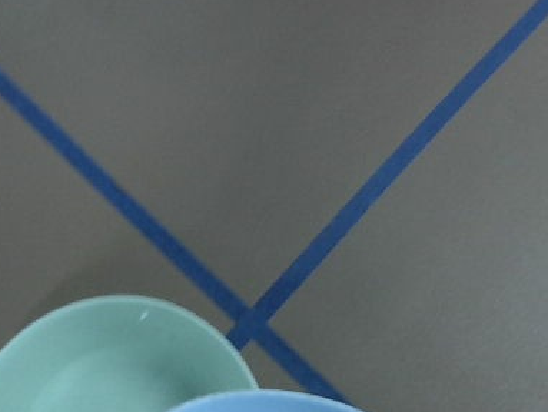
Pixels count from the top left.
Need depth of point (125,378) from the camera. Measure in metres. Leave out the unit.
0.296
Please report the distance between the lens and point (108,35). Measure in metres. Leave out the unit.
0.394
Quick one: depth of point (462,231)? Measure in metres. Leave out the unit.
0.360
